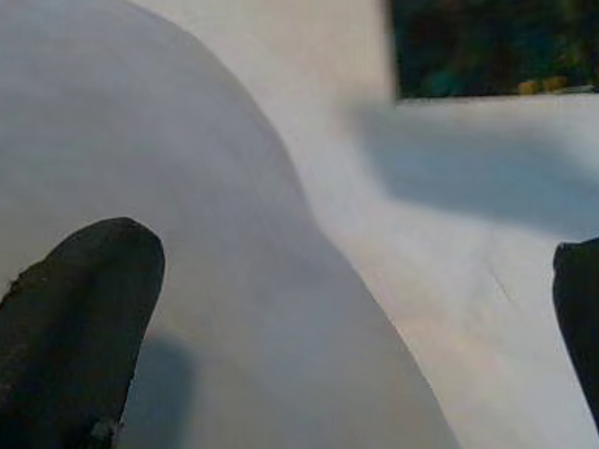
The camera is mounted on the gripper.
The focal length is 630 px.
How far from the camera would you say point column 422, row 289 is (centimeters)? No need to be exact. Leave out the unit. 33
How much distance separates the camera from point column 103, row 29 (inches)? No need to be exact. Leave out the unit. 11
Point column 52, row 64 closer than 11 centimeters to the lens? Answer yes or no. No
